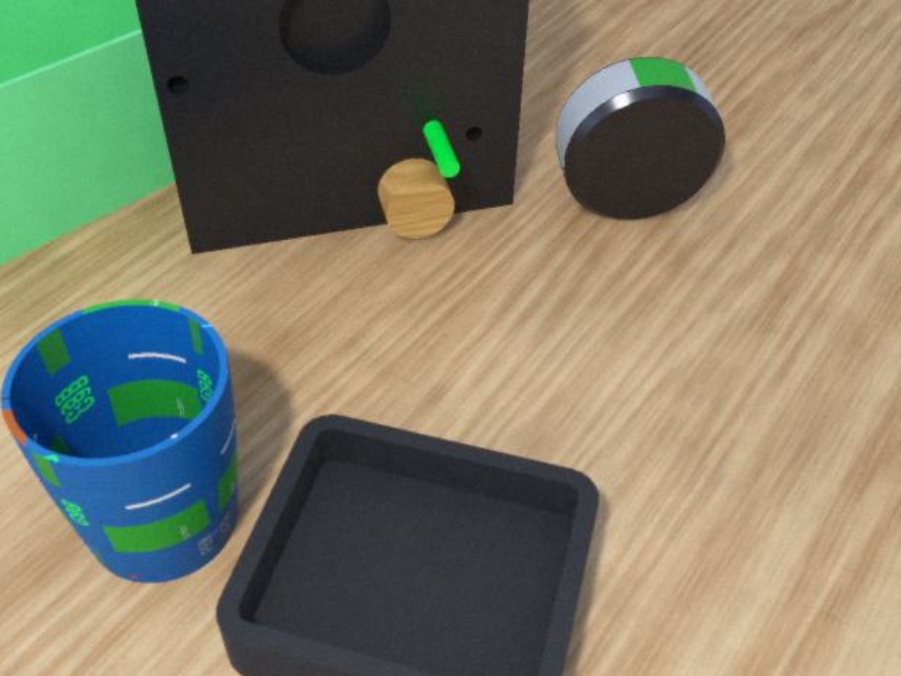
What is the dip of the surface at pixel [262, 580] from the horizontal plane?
88 deg

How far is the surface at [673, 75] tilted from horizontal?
16 deg

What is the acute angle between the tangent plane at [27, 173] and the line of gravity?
0 deg

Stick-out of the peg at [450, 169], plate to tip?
0.035 meters

